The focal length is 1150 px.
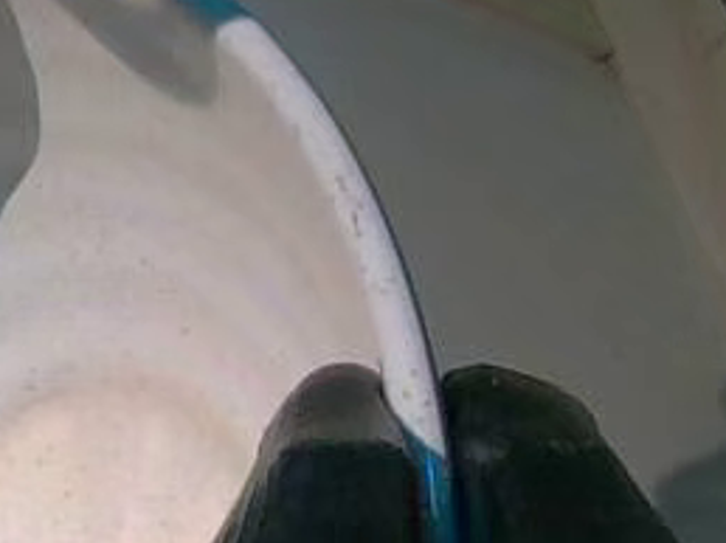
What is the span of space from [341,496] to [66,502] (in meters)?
0.09

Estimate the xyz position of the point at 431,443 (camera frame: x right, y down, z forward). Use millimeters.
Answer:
(5, 12, 79)

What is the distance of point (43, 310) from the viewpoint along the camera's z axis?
0.510 ft

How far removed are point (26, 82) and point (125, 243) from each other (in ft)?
0.07

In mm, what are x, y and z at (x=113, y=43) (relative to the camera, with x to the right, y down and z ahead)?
(-28, -25, 128)

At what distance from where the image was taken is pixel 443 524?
0.246 feet

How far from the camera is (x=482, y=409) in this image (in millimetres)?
81

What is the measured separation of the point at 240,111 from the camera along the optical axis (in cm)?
11.1

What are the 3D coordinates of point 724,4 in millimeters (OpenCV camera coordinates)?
(306, -227, 990)

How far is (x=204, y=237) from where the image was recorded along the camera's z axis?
0.430ft

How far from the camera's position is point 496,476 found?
74mm

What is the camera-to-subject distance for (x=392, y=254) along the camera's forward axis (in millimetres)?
87

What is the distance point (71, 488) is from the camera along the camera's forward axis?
152 mm

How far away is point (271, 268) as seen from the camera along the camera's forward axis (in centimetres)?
12.1
